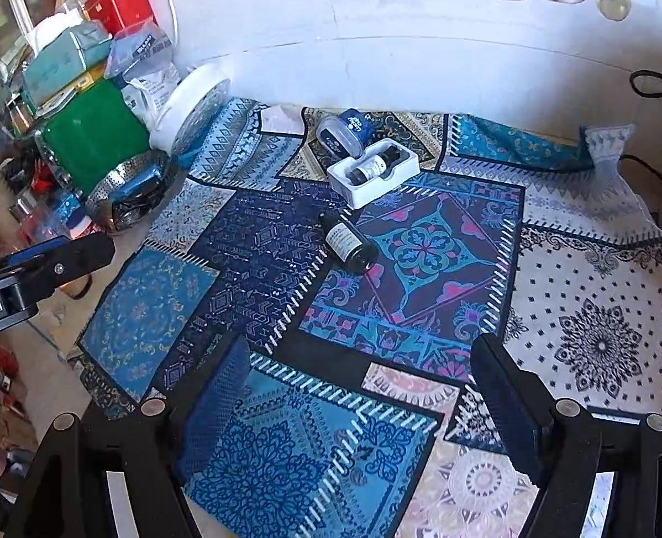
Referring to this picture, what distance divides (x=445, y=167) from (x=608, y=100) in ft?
0.84

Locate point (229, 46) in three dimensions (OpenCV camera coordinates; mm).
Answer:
(-195, -399, 504)

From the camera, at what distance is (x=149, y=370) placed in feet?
1.17

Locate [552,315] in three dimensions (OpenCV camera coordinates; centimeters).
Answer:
(21.6, 4.9, 28.2)

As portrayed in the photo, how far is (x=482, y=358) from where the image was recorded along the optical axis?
0.324ft

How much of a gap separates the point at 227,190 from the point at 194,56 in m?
0.32

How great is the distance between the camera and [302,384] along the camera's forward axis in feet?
1.01

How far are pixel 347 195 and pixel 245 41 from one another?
1.150 ft

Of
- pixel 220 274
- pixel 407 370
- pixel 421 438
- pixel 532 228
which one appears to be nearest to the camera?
pixel 421 438

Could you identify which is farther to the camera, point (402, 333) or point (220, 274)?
point (220, 274)

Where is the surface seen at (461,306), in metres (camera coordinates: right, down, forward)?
(0.128, 0.038, 0.317)

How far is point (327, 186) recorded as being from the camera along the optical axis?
473mm

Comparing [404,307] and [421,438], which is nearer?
[421,438]

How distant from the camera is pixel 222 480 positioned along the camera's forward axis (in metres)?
0.27

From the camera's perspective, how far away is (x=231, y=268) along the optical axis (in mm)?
421

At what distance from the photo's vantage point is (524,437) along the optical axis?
6.7cm

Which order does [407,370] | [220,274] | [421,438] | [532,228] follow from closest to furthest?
[421,438]
[407,370]
[532,228]
[220,274]

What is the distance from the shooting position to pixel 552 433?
2.47 inches

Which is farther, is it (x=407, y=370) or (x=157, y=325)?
(x=157, y=325)

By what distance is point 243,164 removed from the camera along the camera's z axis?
564 mm

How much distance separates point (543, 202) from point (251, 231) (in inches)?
15.31

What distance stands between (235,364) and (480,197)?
1.269ft
